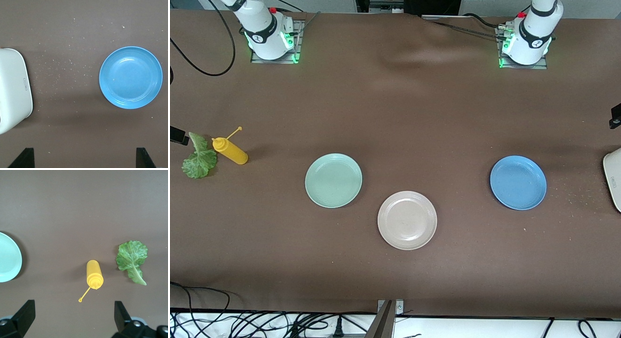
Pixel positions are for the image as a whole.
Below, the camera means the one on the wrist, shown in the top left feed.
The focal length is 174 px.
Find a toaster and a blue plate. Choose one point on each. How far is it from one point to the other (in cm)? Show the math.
Toaster: pixel (6, 84), depth ~ 42.5 cm
Blue plate: pixel (131, 77), depth ~ 55.8 cm
Offset in the image plane ~ 33.5 cm
Depth offset = 55.8 - 42.5 = 13.3 cm
Distance = sqrt(offset in the image plane**2 + depth offset**2) = sqrt(33.5**2 + 13.3**2) = 36.0 cm
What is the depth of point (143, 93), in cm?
56.4
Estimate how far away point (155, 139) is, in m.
0.601
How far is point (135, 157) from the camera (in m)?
0.613
